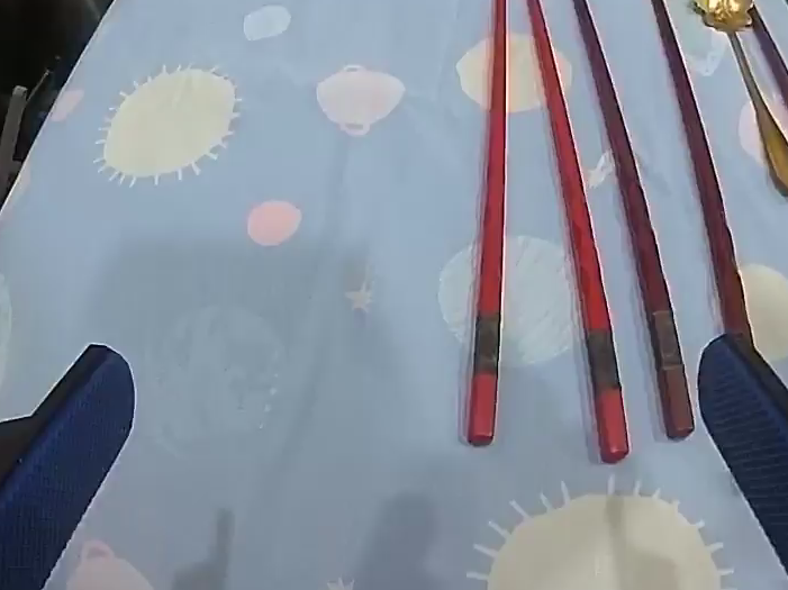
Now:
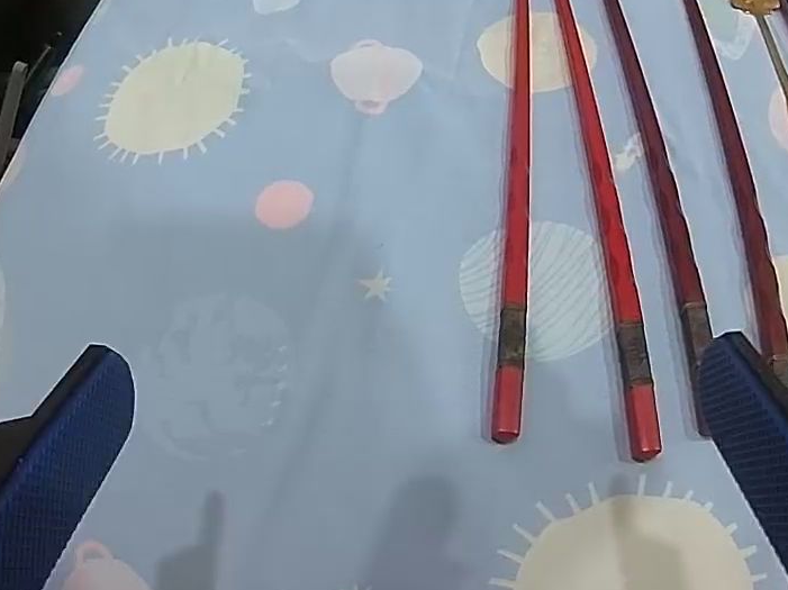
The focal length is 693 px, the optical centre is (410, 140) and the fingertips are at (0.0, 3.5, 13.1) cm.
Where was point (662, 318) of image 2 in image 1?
[632, 326]
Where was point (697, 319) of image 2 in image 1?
[664, 327]
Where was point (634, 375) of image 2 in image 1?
[603, 381]
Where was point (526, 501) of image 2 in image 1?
[502, 499]
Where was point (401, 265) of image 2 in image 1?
[385, 278]
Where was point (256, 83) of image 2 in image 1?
[247, 107]
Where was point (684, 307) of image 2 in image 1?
[652, 315]
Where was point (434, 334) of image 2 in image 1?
[415, 342]
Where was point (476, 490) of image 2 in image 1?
[455, 488]
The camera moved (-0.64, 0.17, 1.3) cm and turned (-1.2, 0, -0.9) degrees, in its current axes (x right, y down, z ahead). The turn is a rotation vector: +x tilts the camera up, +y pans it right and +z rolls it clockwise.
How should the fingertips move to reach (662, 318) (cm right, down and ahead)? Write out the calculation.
In image 1: (632, 326)
Lens distortion: too large to triangulate
Depth ≈ 18.9 cm
Right of the camera ≈ 7.4 cm
Down from the camera ≈ 5.2 cm
Offset = (right, down, depth) - fingertips = (7.4, 5.2, 18.9) - (0.0, 3.5, 13.1) = (7.4, 1.7, 5.8) cm
Is that point where the fingertips would close? no
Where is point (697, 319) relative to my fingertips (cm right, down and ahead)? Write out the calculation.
In image 1: (664, 327)
Lens distortion: too large to triangulate
Depth ≈ 18.5 cm
Right of the camera ≈ 8.4 cm
Down from the camera ≈ 5.2 cm
Offset = (right, down, depth) - fingertips = (8.4, 5.2, 18.5) - (0.0, 3.5, 13.1) = (8.4, 1.7, 5.4) cm
Is that point where the fingertips would close? no
